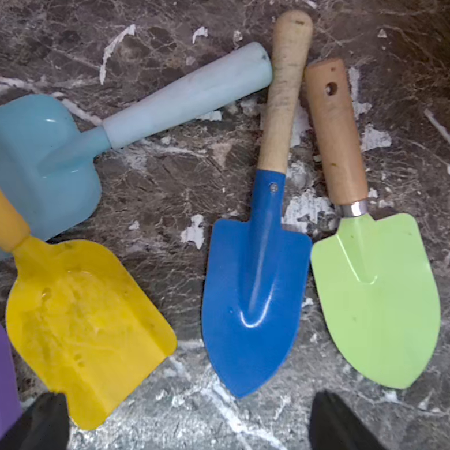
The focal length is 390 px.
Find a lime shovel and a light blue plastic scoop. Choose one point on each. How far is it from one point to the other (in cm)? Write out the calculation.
Lime shovel: at (371, 270), depth ≈ 24.4 cm
Light blue plastic scoop: at (25, 140), depth ≈ 21.8 cm
Difference in the image plane ≈ 21.9 cm
Depth difference = 24.4 - 21.8 = 2.6 cm
Total distance = √(difference in the image plane² + depth difference²) = √(21.9² + 2.6²) = 22.1 cm
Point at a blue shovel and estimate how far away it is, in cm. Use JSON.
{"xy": [256, 277], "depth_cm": 23.1}
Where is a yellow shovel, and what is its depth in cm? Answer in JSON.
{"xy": [91, 334], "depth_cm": 22.0}
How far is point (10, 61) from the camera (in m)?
0.233
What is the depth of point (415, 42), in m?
0.273
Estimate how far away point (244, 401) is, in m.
0.228
